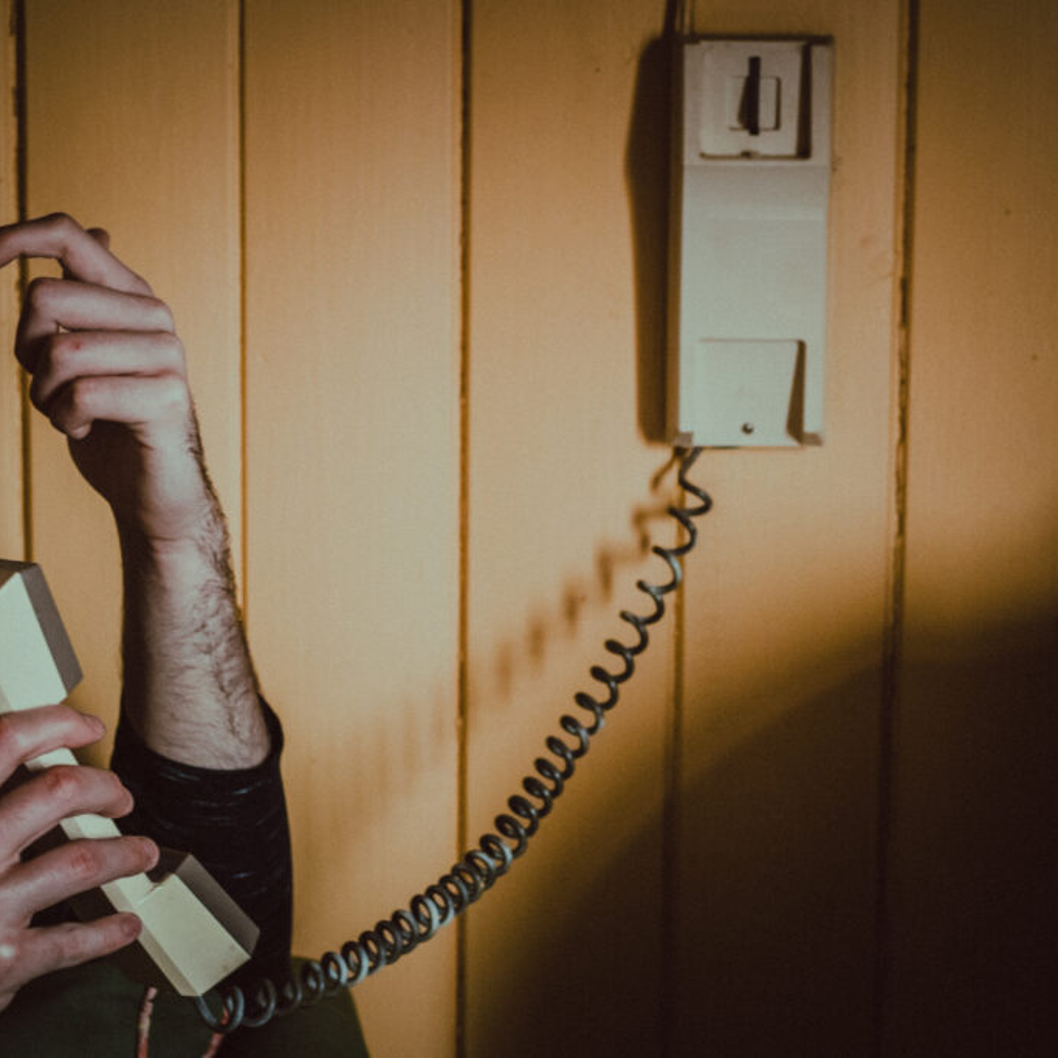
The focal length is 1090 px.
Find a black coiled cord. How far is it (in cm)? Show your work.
Pixel: (491, 845)
Endpoints: (230, 1030), (710, 502)
Apparent size = √((710 − 230)² + (1030 − 502)²) = 714 px
Actual size ≈ 37.5 cm
Distance = focal length × actual size ÷ apparent size = 1090 × 37.5 ÷ 714 = 57.2 cm
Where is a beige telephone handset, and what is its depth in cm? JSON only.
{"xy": [39, 668], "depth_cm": 45.4}
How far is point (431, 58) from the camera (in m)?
0.628
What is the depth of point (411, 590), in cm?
64.9
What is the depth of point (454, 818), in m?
0.660
